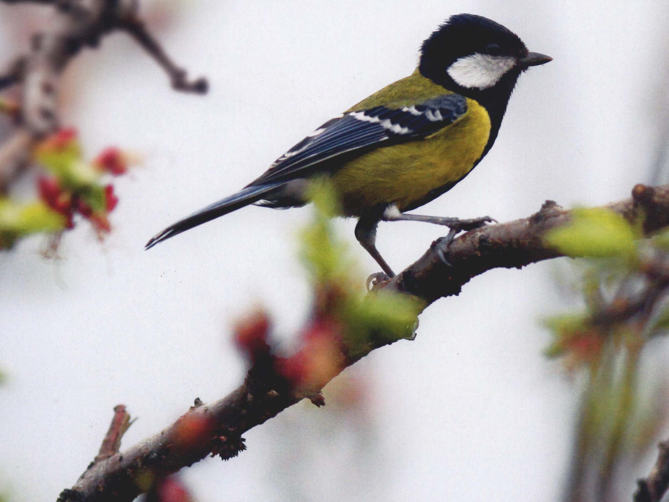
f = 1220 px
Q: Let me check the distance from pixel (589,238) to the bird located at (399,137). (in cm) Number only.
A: 16.4
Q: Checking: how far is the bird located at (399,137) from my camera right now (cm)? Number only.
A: 33.9
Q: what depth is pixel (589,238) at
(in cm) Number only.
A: 18.0
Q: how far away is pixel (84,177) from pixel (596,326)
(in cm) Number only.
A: 7.9
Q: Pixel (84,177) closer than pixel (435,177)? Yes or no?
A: Yes
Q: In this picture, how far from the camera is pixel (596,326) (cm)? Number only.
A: 18.5
